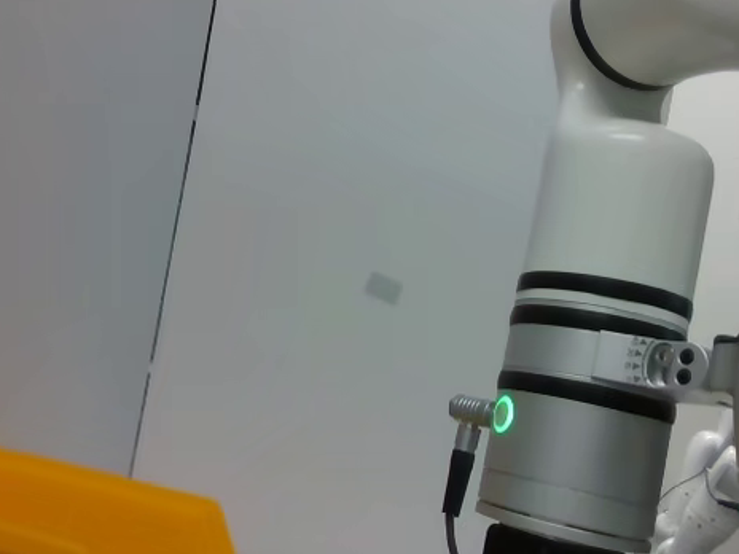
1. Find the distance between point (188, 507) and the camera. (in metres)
about 0.524 metres
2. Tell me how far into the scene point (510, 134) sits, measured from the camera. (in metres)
about 0.819 metres
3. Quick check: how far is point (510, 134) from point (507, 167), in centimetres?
about 2.8 centimetres
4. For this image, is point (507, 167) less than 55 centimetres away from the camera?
nope
